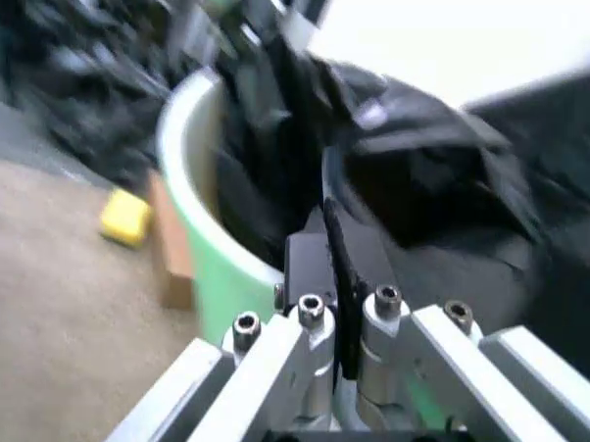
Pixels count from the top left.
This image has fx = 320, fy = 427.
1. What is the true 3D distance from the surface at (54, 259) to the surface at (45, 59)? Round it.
Looks like 45 cm.
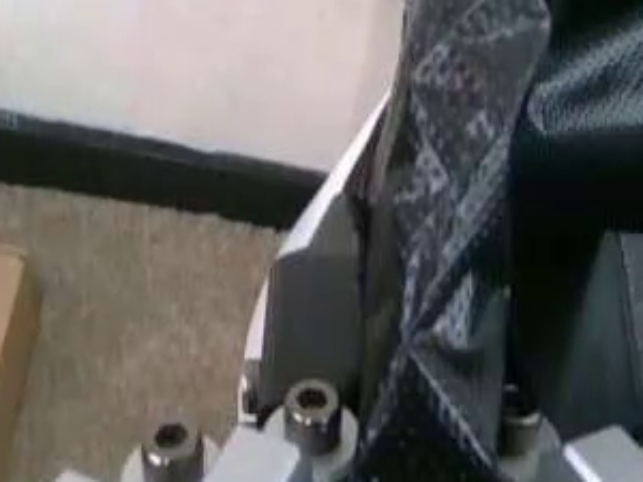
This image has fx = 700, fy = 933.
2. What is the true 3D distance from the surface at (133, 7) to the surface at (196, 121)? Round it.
Looks like 8 cm.
